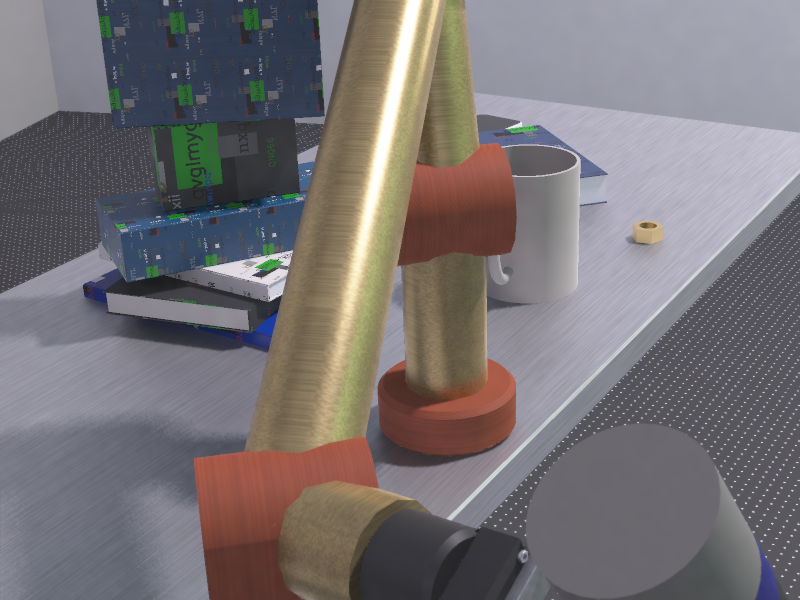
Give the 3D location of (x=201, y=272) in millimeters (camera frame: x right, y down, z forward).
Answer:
(-167, -23, 1067)

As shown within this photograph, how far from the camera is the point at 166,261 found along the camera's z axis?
105.1cm

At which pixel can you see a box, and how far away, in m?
[223,162], 1.067 m

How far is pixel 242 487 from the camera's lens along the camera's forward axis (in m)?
0.570

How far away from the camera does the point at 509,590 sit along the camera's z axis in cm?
50.5

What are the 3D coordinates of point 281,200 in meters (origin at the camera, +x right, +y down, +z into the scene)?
(-0.101, -0.085, 1.083)

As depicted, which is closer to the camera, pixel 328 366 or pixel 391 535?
pixel 391 535

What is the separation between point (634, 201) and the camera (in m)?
1.316

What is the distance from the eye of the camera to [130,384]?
3.224 ft

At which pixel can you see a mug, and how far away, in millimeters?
(540,227), 1065 millimeters

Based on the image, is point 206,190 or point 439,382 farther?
point 206,190

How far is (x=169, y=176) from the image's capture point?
1057 mm

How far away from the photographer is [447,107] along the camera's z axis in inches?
31.93

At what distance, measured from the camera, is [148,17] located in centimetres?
100.7

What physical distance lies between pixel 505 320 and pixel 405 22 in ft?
1.221

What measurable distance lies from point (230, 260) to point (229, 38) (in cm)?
18.6

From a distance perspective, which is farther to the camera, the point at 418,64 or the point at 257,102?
the point at 257,102

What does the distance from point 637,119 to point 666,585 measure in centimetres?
129.5

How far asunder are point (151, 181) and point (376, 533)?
3627 millimetres
